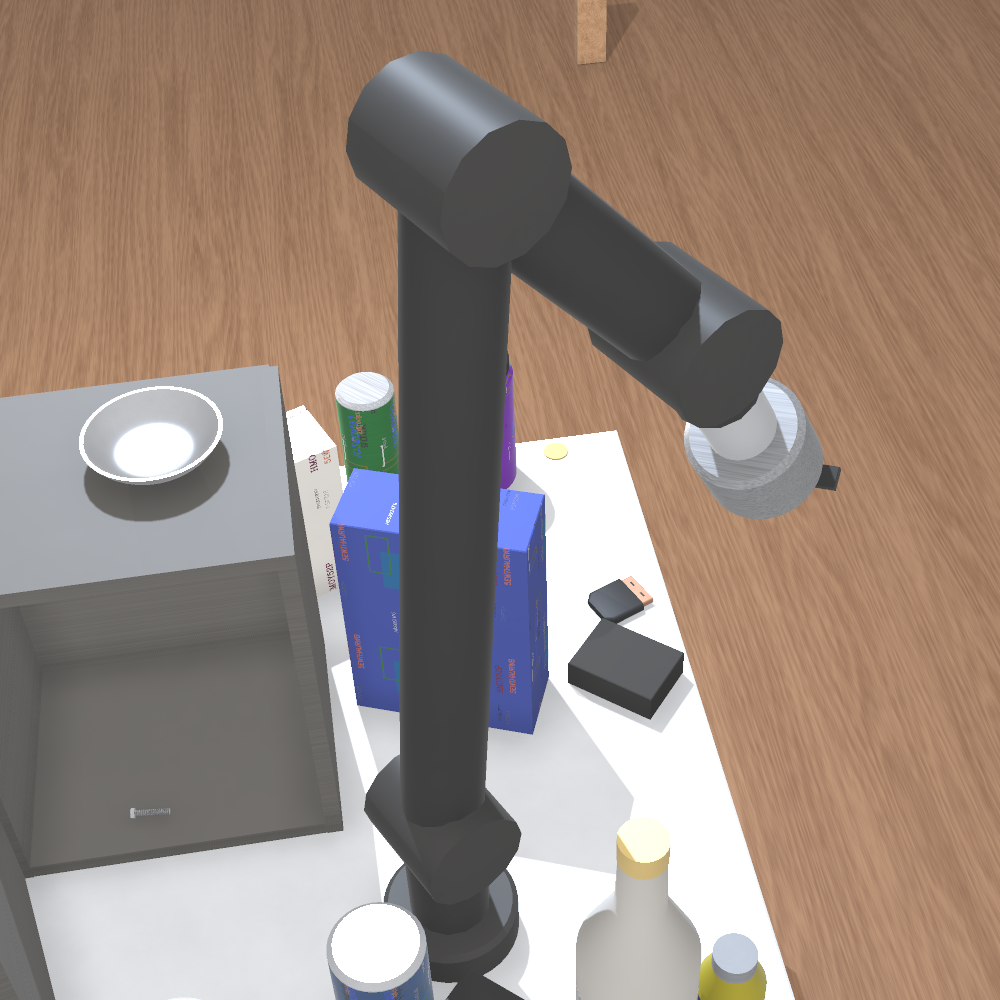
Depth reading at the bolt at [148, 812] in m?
1.26 meters
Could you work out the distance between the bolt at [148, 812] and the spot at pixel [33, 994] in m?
0.25 meters
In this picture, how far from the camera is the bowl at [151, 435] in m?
1.13 meters
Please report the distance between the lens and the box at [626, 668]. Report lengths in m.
1.34 meters
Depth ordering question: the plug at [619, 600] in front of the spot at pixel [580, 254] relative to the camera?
no
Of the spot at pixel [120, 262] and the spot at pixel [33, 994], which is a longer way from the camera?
the spot at pixel [120, 262]
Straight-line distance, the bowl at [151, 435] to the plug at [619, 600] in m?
0.47 meters
